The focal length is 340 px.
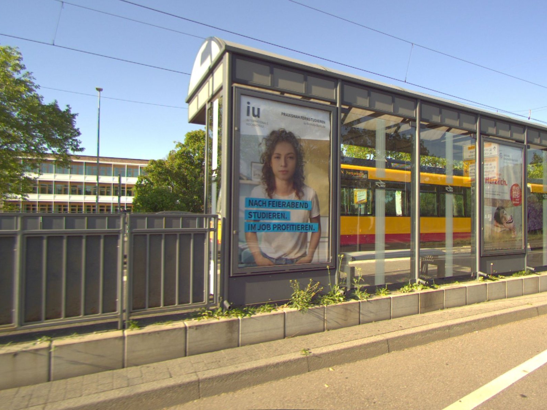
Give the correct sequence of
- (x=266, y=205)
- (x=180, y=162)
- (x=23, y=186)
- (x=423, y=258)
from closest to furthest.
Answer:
(x=266, y=205)
(x=423, y=258)
(x=23, y=186)
(x=180, y=162)

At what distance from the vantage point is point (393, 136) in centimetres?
686

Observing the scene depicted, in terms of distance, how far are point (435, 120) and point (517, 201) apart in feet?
8.01

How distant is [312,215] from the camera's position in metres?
3.86

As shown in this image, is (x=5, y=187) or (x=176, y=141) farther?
(x=176, y=141)

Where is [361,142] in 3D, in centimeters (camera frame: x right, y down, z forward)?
(170, -115, 644)

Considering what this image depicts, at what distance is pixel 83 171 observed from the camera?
7519 centimetres

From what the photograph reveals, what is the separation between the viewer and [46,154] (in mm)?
26897

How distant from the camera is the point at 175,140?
3589 cm

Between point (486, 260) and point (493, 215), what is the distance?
0.73 m

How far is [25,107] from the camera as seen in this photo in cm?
2181

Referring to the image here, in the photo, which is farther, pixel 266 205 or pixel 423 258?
pixel 423 258

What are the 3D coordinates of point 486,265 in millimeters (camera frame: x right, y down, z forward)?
(3449, 940, 5293)

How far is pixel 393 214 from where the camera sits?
1273cm

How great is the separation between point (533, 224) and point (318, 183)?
20.5 feet

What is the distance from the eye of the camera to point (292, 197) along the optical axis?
12.3 feet

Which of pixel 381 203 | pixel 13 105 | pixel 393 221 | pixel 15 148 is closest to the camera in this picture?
pixel 381 203

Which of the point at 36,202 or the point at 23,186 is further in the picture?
the point at 36,202

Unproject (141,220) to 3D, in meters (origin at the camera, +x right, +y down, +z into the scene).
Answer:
(-5.45, 0.64, 14.18)

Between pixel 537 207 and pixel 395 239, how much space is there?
5.69 meters

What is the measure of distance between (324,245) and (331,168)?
34.3 inches

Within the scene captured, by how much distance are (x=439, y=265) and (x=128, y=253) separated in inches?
178

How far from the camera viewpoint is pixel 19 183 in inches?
1068
